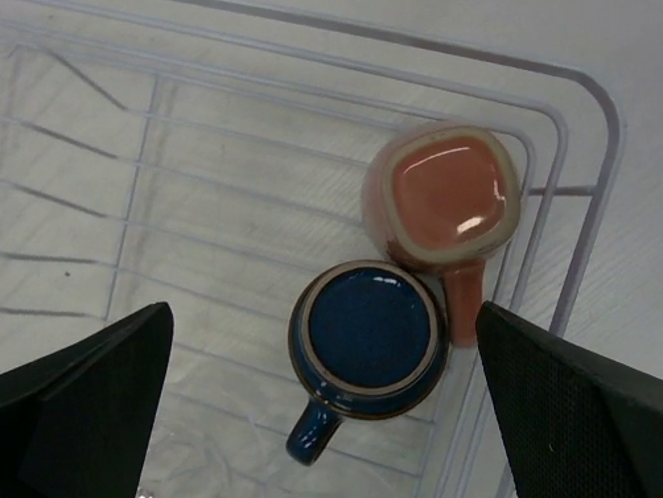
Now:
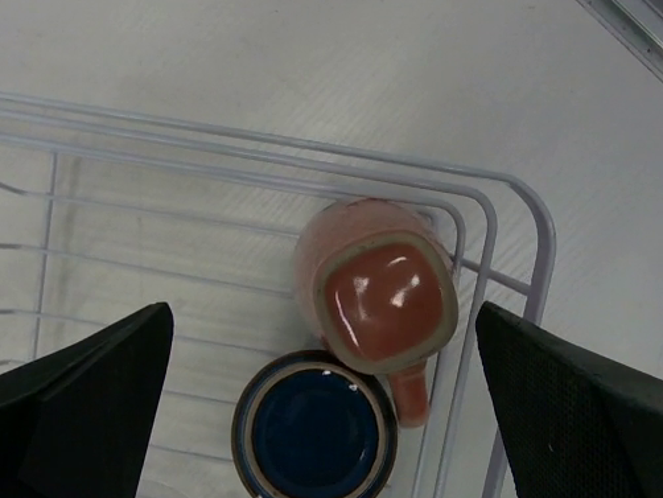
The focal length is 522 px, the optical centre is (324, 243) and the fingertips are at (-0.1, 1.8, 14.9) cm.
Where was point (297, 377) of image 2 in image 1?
[355, 274]
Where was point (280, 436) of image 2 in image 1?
[336, 326]
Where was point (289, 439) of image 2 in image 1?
[344, 330]
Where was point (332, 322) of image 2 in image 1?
[393, 209]
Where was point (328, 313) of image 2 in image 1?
[391, 201]
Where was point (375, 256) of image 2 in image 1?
[443, 146]
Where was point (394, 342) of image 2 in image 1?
[452, 234]
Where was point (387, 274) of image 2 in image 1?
[453, 162]
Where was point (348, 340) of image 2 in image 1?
[408, 226]
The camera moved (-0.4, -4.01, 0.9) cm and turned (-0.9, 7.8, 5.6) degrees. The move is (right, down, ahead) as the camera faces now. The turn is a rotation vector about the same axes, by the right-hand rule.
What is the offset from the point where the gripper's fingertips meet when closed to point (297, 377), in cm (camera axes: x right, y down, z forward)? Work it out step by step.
Same point in image 1: (355, 274)
Lens distortion: small
With the camera's turn undone = (355, 274) rotated by (0.9, -7.8, -5.6) degrees = (286, 266)
Shift in y = 266 - 377 = -111 px
Pixels from centre = 266 - 243 = 23 px
Depth = (focal length * move down - pixels from centre * move ahead) / shift = (522 * (-4.01) - 23 * 0.9) / (-111) = (-2093.22 - 20.7) / (-111) = -2113.92 / (-111) = 19.0 cm
Right of the camera = (x - centre x) * depth / focal length = (297 - 324) * 19.0 / 522 = -1.0 cm
Down from the camera = (y - centre y) * depth / focal length = (377 - 243) * 19.0 / 522 = 4.9 cm
Offset = (right, down, depth) - fingertips = (-1.0, 4.9, 19.0) - (-0.1, 1.8, 14.9) = (-0.9, 3.1, 4.1) cm
Between the fingers? no
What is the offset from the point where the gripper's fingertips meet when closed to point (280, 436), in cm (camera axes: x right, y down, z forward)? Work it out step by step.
Same point in image 1: (336, 326)
Lens distortion: small
With the camera's turn undone = (336, 326) rotated by (0.9, -7.8, -5.6) degrees = (273, 320)
Shift in y = 320 - 436 = -116 px
Pixels from centre = 320 - 243 = 77 px
Depth = (focal length * move down - pixels from centre * move ahead) / shift = (522 * (-4.01) - 77 * 0.9) / (-116) = (-2093.22 - 69.3) / (-116) = -2162.52 / (-116) = 18.6 cm
Right of the camera = (x - centre x) * depth / focal length = (280 - 324) * 18.6 / 522 = -1.6 cm
Down from the camera = (y - centre y) * depth / focal length = (436 - 243) * 18.6 / 522 = 6.9 cm
Offset = (right, down, depth) - fingertips = (-1.6, 6.9, 18.6) - (-0.1, 1.8, 14.9) = (-1.5, 5.1, 3.7) cm
Between the fingers? no
